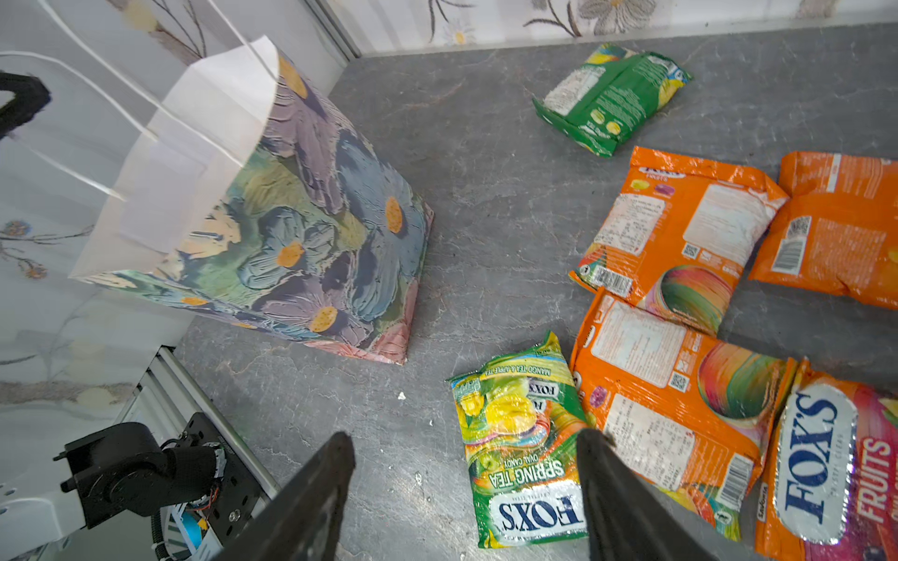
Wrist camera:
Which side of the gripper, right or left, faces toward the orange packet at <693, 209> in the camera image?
right
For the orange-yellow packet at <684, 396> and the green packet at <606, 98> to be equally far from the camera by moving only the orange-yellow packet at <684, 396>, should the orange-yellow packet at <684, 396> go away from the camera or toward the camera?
away from the camera
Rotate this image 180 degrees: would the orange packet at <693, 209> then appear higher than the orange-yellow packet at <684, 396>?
no
